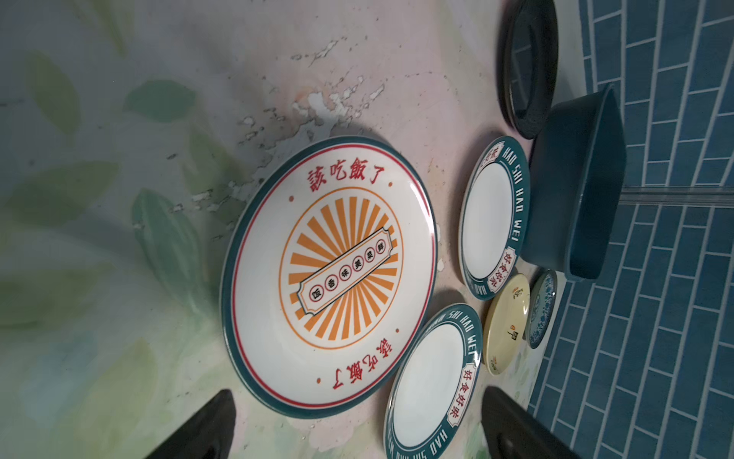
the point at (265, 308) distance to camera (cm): 15.2
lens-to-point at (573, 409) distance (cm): 64.0
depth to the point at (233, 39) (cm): 12.6
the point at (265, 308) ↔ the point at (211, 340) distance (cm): 3.1
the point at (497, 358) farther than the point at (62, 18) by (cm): 32.5
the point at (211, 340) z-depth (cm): 14.1
